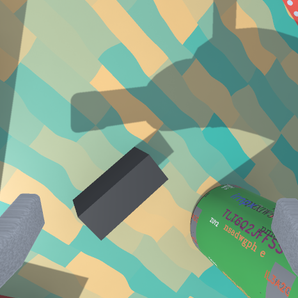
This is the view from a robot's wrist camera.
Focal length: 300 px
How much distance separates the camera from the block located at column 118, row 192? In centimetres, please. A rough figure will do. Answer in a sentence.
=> The z-distance from the camera to the block located at column 118, row 192 is 19 centimetres.
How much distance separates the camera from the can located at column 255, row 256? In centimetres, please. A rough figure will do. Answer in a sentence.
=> The z-distance from the camera to the can located at column 255, row 256 is 17 centimetres.
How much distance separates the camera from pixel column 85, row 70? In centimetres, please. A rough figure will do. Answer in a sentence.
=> The z-distance from the camera to pixel column 85, row 70 is 20 centimetres.
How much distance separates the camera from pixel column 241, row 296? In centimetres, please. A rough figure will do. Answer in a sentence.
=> The z-distance from the camera to pixel column 241, row 296 is 29 centimetres.
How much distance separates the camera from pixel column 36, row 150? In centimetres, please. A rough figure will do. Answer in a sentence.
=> The z-distance from the camera to pixel column 36, row 150 is 20 centimetres.
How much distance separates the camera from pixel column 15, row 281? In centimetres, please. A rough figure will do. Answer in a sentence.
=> The z-distance from the camera to pixel column 15, row 281 is 21 centimetres.
